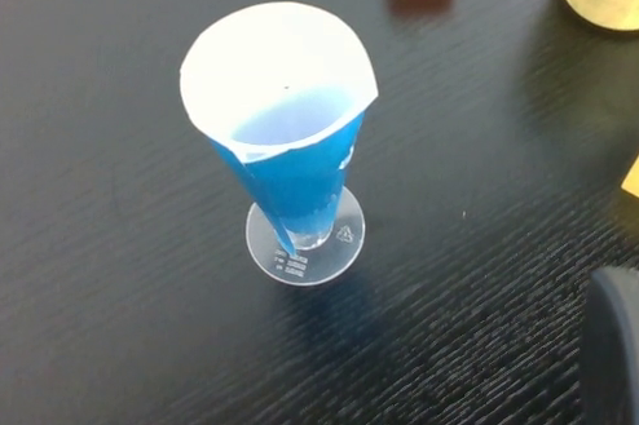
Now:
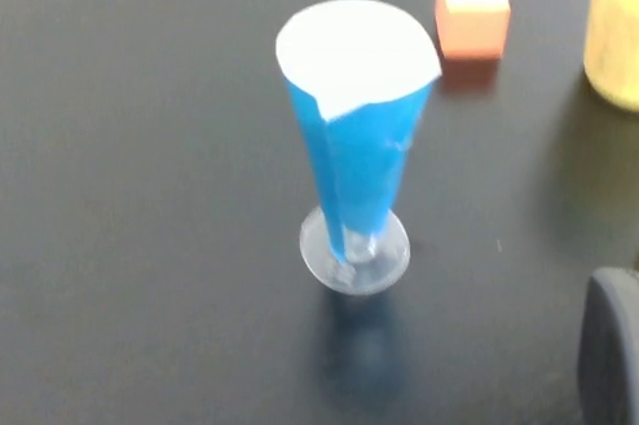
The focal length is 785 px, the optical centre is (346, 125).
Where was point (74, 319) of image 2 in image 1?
[3, 351]
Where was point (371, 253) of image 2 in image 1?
[323, 241]
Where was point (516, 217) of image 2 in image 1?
[482, 178]
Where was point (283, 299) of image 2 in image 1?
[232, 303]
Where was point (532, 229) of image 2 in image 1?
[499, 190]
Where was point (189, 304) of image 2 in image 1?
[128, 320]
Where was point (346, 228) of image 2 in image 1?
[290, 231]
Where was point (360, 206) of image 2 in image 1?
[303, 216]
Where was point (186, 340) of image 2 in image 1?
[129, 364]
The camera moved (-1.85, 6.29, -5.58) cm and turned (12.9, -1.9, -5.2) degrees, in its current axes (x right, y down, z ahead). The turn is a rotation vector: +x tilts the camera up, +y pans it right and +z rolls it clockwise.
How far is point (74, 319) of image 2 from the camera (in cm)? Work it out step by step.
In image 1: (3, 351)
Lens distortion: small
With the camera's turn undone = (3, 351) rotated by (-12.9, 1.9, 5.2) degrees = (-25, 519)
Shift in y = 519 − 319 = 200 px
Pixels from centre = 519 − 125 = 394 px
Depth = (focal length × move down − pixels from centre × move ahead) ÷ shift = (785 × 6.29 − 394 × (-5.58)) ÷ 200 = (4937.65 − (-2198.52)) ÷ 200 = 7136.17 ÷ 200 = 35.7 cm
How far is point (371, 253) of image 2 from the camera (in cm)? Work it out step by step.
In image 1: (323, 241)
Lens distortion: small
With the camera's turn undone = (323, 241) rotated by (-12.9, 1.9, 5.2) degrees = (329, 429)
Shift in y = 429 − 253 = 176 px
Pixels from centre = 429 − 125 = 304 px
Depth = (focal length × move down − pixels from centre × move ahead) ÷ shift = (785 × 6.29 − 304 × (-5.58)) ÷ 176 = (4937.65 − (-1696.32)) ÷ 176 = 6633.97 ÷ 176 = 37.7 cm
